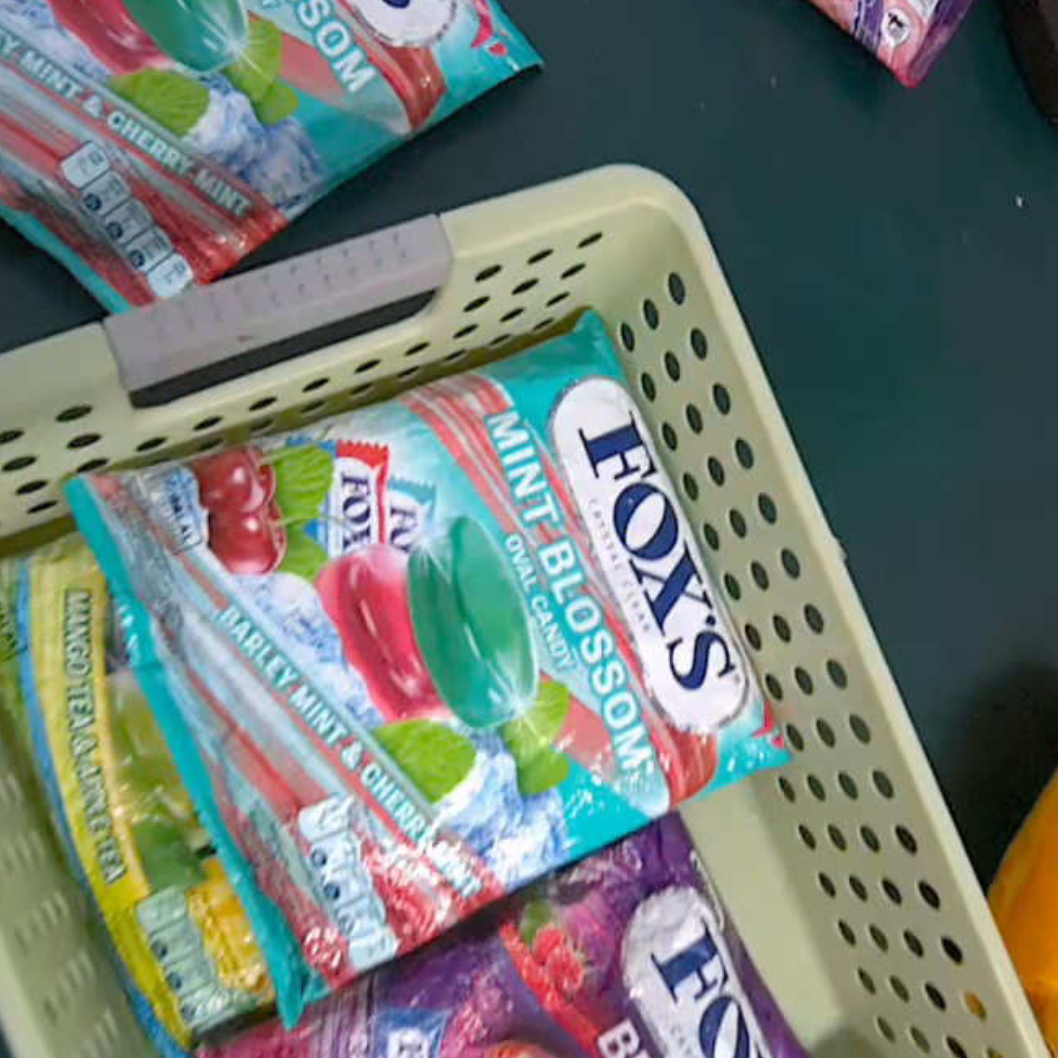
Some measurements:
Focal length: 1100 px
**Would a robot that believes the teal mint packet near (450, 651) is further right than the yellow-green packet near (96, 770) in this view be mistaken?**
no

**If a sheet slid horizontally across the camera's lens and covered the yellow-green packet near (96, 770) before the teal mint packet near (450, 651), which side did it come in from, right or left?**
left

